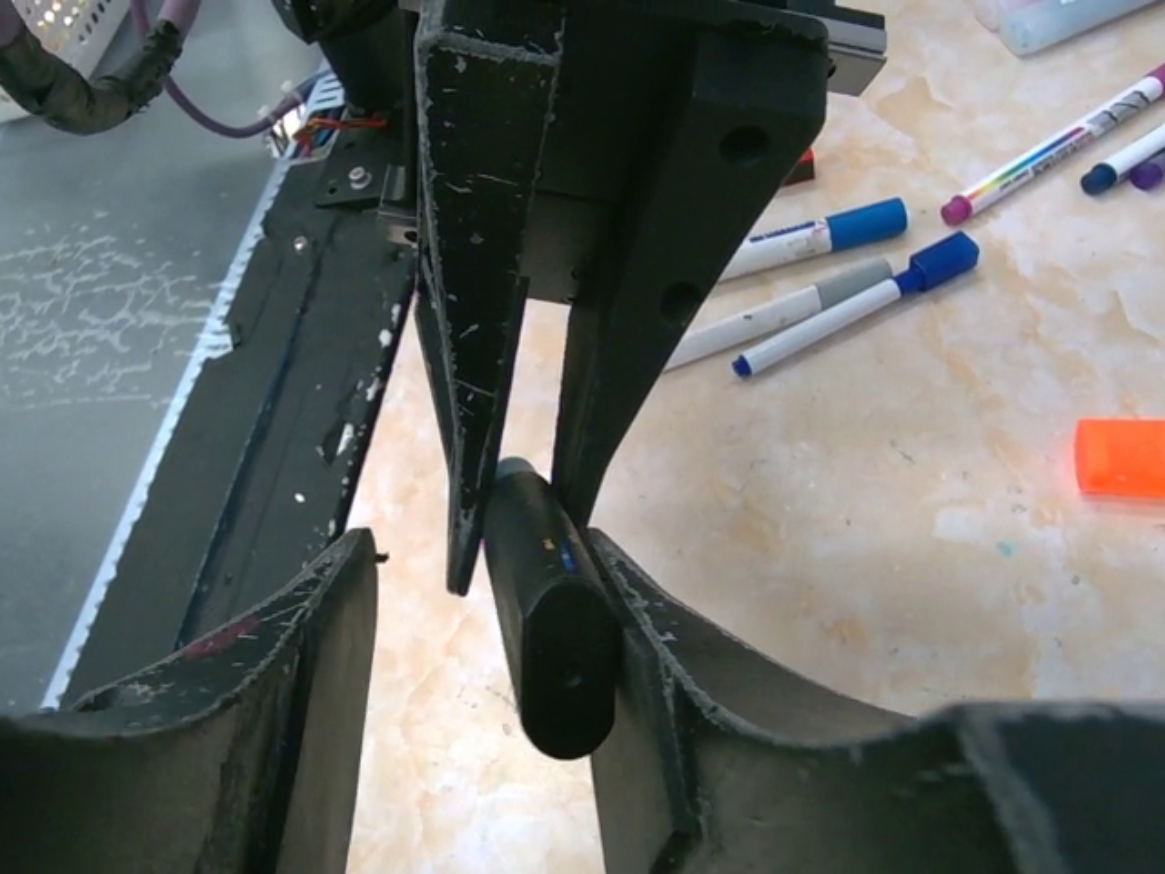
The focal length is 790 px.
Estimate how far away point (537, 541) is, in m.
0.129
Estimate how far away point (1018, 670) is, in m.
0.243
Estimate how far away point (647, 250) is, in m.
0.140
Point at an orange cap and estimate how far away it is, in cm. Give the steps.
Position in the image: (1140, 456)
Opposite edges: (1141, 419), (1141, 496)
Apparent size = 496 - 419 = 77 px
Physical size ≈ 2.5 cm
Depth = focal length × physical size / apparent size = 790 × 2.5 / 77 = 25.6 cm
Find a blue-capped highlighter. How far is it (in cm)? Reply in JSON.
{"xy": [872, 223], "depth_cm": 33.0}
